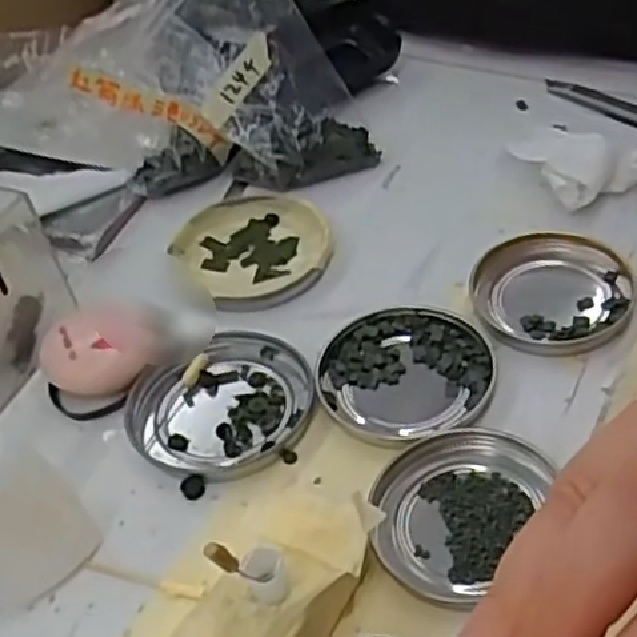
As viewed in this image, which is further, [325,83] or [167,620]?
[325,83]

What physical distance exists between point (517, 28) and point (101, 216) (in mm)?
314

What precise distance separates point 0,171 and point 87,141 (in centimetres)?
5.0

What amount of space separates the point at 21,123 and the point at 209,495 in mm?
322

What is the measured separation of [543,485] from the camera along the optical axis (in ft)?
1.121

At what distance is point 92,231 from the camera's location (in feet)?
1.619

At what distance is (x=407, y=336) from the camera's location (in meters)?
0.410

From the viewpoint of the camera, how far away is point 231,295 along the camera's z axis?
450mm

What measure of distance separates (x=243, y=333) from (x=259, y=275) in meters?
0.048

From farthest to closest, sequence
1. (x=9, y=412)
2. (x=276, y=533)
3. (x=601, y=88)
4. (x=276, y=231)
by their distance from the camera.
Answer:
(x=601, y=88), (x=276, y=231), (x=9, y=412), (x=276, y=533)

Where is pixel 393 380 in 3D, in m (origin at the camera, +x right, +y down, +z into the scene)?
(0.036, 0.029, 0.396)

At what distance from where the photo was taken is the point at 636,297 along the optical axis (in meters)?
0.400

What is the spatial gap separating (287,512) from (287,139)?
0.825 feet

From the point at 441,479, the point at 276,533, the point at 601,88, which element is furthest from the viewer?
the point at 601,88

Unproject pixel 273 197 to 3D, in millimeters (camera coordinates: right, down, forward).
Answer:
(-20, -63, 494)

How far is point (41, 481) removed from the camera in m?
0.328

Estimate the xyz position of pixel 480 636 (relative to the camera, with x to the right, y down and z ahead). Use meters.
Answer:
(0.032, 0.064, 0.164)

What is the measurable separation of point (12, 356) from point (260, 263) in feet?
0.407

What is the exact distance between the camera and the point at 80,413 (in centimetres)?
40.4

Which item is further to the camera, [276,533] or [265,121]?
[265,121]

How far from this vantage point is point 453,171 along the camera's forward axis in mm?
508

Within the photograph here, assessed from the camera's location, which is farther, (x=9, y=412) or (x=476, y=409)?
(x=9, y=412)

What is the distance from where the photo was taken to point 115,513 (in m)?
0.367
